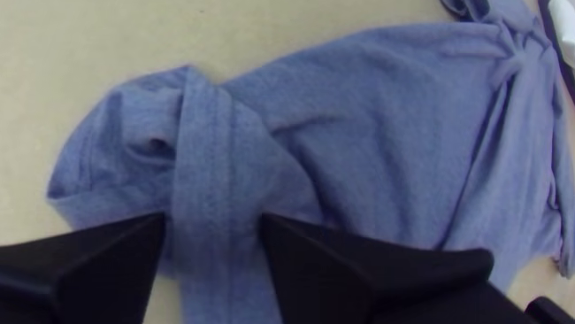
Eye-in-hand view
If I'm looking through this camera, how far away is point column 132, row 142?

11.8 cm

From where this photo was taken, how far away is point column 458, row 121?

18.7 cm

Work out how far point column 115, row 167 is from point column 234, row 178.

5.2 cm

